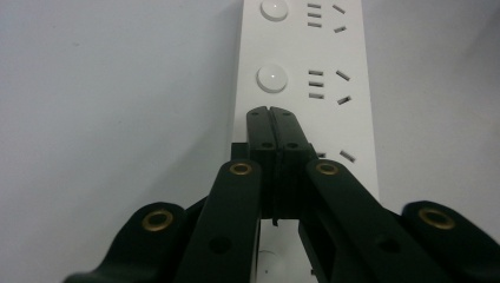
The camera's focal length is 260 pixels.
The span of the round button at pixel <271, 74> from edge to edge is 1.5 cm.
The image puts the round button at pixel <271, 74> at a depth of 12.5 cm.
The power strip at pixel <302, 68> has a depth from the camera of 13.0 cm.
